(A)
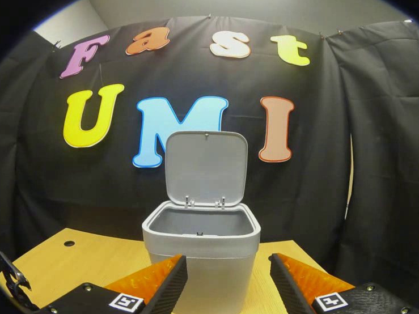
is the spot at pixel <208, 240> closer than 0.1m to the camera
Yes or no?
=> No
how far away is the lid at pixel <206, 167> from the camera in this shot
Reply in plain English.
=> The lid at pixel <206, 167> has a depth from the camera of 0.406m.
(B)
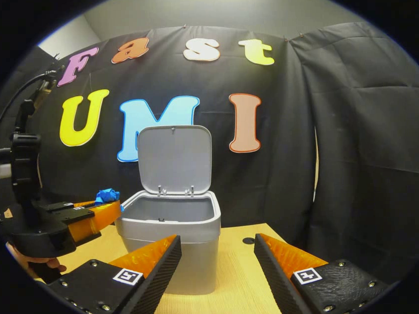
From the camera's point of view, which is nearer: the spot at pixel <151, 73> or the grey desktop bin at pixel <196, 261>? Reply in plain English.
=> The nearer to the camera, of the spot at pixel <151, 73> and the grey desktop bin at pixel <196, 261>, is the grey desktop bin at pixel <196, 261>.
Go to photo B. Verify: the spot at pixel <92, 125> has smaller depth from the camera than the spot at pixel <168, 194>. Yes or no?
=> No
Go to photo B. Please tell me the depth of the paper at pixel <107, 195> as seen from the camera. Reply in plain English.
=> The paper at pixel <107, 195> sits 0.203m from the camera.
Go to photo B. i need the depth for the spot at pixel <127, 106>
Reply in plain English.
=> From where the picture was taken, the spot at pixel <127, 106> is about 0.573m away.
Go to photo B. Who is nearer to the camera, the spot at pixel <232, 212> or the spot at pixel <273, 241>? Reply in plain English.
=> The spot at pixel <232, 212> and the spot at pixel <273, 241> differ in depth, and the closer of them is the spot at pixel <273, 241>.
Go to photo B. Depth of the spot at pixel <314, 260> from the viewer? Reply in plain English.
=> The spot at pixel <314, 260> is at a depth of 0.069m.
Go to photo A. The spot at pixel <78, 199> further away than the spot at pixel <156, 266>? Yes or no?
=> Yes
